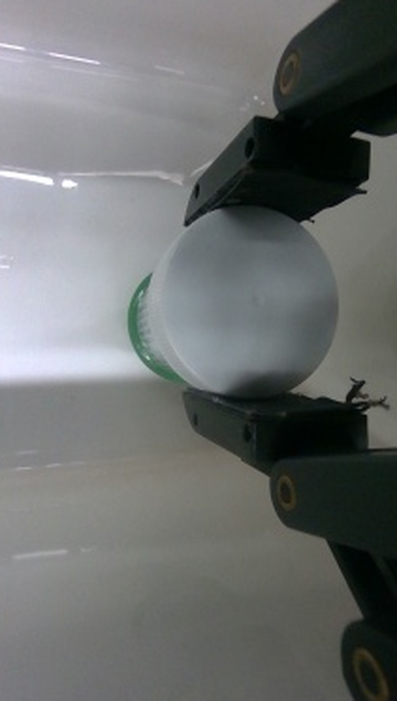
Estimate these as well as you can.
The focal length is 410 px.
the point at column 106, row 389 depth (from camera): 15.8 cm
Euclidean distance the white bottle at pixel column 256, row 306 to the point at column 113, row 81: 12.9 cm
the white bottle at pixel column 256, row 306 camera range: 8.5 cm
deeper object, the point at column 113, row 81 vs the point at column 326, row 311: The point at column 113, row 81
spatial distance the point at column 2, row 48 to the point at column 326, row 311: 15.2 cm
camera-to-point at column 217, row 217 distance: 8.3 cm
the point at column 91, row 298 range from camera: 15.6 cm
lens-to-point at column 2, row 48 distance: 14.6 cm
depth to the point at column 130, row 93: 16.1 cm
